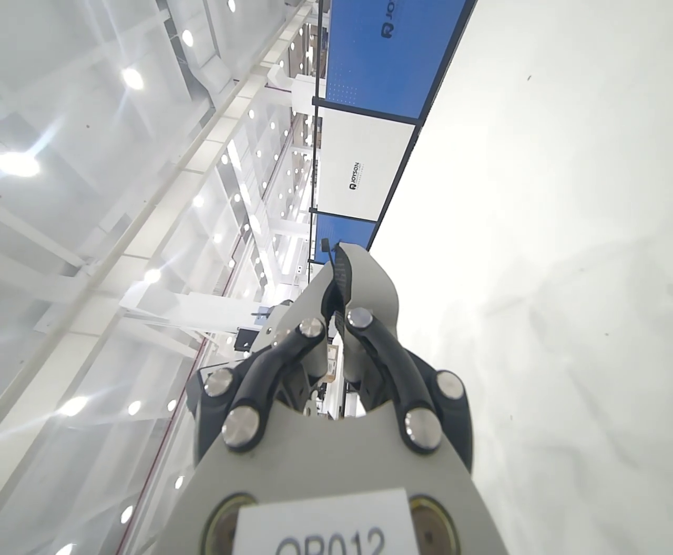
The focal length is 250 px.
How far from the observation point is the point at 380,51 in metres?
1.771

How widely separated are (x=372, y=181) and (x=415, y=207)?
2.465m

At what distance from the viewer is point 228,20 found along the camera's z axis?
205.18 inches

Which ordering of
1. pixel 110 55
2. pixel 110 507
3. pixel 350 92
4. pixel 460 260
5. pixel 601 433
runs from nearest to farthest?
pixel 601 433 < pixel 460 260 < pixel 350 92 < pixel 110 55 < pixel 110 507

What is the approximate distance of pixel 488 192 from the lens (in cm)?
20.6

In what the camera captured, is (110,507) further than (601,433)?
Yes

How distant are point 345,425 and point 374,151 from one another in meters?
2.651

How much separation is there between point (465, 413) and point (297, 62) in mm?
9527

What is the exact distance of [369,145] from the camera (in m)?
2.360

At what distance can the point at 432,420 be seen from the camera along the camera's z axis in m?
0.061

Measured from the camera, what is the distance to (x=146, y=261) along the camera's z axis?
423.3 centimetres

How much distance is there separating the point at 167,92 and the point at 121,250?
3.166 metres

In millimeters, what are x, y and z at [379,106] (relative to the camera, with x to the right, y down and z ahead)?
(355, -1399, 2076)

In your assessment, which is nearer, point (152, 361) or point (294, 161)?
point (152, 361)

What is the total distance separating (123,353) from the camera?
432.7 centimetres

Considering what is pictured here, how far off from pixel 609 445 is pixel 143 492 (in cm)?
794.0

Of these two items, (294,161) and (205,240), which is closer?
(205,240)

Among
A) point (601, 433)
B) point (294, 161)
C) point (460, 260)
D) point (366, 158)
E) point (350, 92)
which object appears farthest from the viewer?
point (294, 161)

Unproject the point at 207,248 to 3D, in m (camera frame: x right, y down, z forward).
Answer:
(-3.156, -0.437, 5.666)

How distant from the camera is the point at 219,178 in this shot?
5.618 meters

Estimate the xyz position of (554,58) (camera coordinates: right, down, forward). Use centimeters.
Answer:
(14.5, -14.1, 15.8)

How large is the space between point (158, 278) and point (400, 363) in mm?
5887

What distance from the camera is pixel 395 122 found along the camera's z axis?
7.061ft
